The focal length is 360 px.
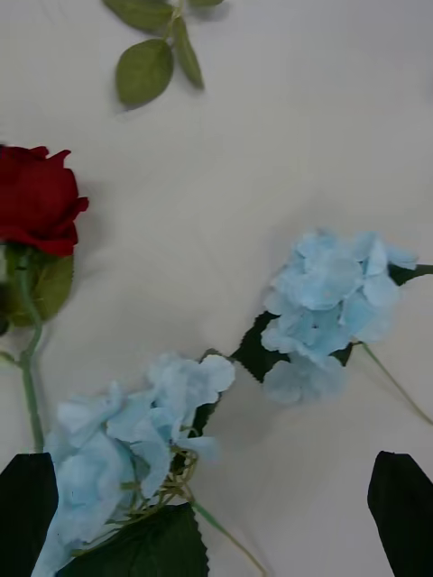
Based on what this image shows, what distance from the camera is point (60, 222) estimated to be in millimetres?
233

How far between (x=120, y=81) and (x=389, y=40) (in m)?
0.35

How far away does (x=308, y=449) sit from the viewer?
34.1cm

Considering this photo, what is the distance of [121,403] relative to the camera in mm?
219

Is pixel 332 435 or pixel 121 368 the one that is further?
pixel 332 435

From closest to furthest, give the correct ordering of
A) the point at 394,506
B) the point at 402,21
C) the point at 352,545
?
the point at 394,506 < the point at 352,545 < the point at 402,21

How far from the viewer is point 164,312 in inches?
11.75

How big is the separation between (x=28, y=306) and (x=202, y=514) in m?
0.22

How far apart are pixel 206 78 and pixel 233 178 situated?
0.316 ft

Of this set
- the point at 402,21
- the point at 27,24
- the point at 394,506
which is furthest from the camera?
the point at 402,21

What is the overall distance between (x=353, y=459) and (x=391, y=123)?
0.38 meters

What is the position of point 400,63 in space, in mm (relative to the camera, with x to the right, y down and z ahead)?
(229, -278, 430)

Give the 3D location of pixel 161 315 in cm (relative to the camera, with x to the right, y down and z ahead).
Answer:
(-4.5, 2.2, 29.7)

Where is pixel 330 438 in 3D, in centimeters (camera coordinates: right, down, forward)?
(11.6, 15.0, 35.1)

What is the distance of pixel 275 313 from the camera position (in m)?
0.32

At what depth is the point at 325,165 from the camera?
374 millimetres

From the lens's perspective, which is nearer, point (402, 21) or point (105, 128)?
point (105, 128)

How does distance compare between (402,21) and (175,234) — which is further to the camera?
(402,21)

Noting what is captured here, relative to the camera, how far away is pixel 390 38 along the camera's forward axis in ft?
1.40

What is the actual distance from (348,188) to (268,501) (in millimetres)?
326

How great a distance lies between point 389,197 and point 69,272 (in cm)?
35.4

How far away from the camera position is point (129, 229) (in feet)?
0.96

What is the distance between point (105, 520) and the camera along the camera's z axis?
0.635 feet
